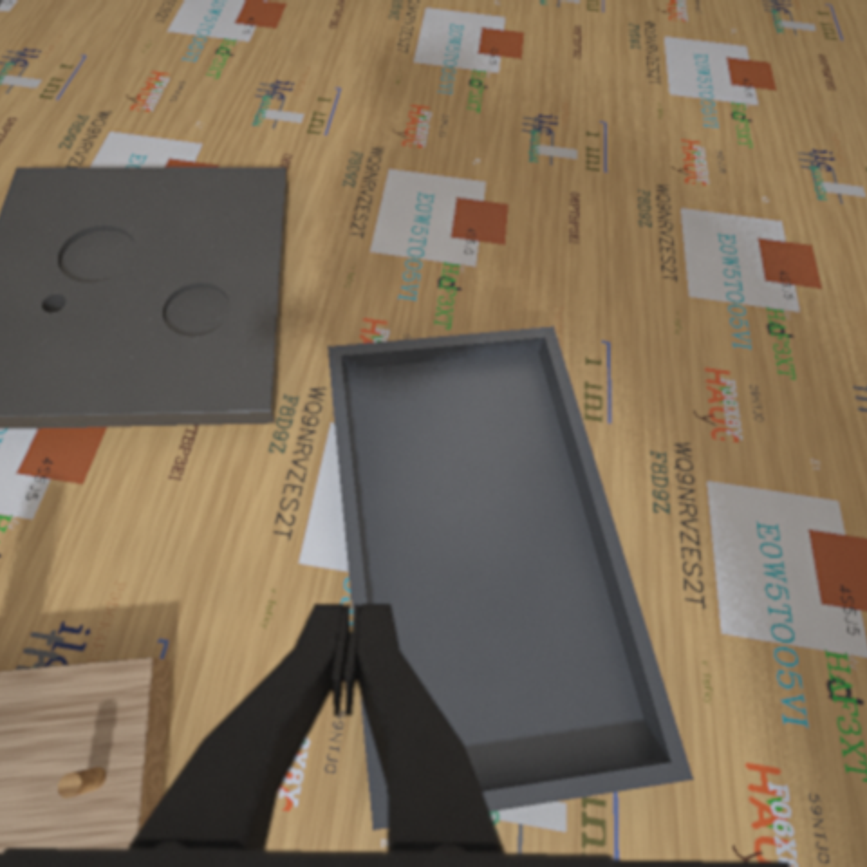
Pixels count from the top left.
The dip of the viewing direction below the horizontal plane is 63 degrees.
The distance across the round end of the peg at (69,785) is 0.8 cm.
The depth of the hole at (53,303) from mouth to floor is 0.7 cm.
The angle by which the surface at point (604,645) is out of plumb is 90 degrees.
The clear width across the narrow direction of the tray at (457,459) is 11.1 cm.
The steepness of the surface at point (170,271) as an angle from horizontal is 0 degrees.
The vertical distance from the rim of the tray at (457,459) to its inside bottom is 1.4 cm.
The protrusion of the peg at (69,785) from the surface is 2.1 cm.
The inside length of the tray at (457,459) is 20.2 cm.
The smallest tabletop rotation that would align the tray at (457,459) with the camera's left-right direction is 81 degrees.
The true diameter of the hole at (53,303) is 1.3 cm.
